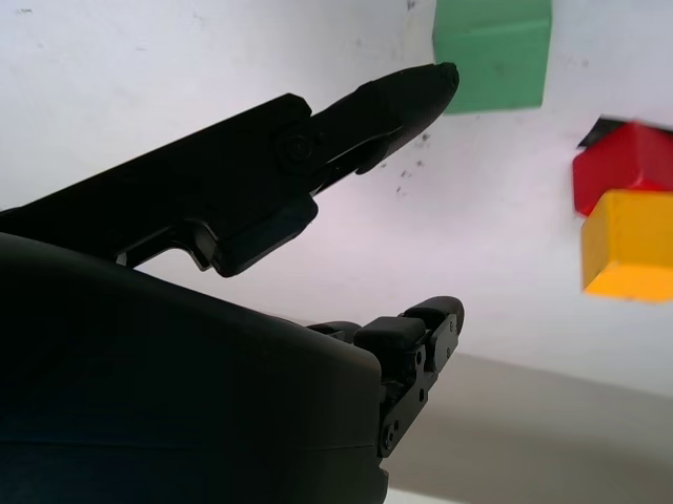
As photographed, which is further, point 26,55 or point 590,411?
point 590,411

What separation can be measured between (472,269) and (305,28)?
0.330 m

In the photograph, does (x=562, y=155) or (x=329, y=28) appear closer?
(x=329, y=28)

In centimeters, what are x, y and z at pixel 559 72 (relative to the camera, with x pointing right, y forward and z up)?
(12.3, 23.6, 10.4)

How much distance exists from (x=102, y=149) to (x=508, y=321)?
22.10 inches

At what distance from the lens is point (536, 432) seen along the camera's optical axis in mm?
1007

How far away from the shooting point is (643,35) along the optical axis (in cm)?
20.9

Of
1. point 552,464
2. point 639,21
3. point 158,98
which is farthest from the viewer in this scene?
point 552,464

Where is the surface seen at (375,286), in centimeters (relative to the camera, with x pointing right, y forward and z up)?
(4.2, 57.8, -4.6)

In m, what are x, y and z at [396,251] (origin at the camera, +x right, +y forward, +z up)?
(0.059, 0.474, 0.002)

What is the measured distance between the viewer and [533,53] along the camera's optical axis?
0.176m

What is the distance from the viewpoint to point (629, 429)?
1004mm

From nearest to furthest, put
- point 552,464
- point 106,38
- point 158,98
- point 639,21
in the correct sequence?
point 639,21 < point 106,38 < point 158,98 < point 552,464

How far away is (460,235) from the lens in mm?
416

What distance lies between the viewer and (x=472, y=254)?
449mm

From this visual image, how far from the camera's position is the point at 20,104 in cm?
36.6

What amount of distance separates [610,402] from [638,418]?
147 mm

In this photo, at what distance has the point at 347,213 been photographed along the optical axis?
1.383 ft

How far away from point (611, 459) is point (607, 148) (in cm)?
103.9

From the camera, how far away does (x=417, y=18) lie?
0.224m

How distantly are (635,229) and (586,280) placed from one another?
0.141ft

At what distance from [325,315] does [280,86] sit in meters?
0.519

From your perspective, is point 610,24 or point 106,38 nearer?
point 610,24
